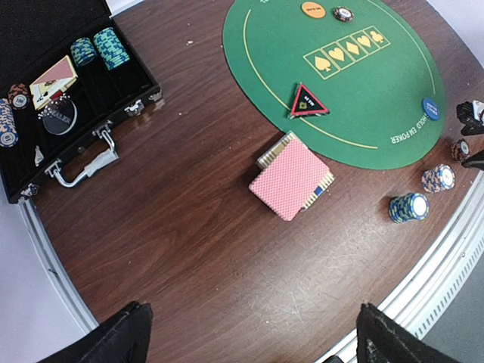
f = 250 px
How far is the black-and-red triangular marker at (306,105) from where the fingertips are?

0.333 metres

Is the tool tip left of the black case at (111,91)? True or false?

False

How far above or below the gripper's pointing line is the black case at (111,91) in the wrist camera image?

0.087 metres up

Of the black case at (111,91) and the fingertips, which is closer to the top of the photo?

The black case at (111,91)

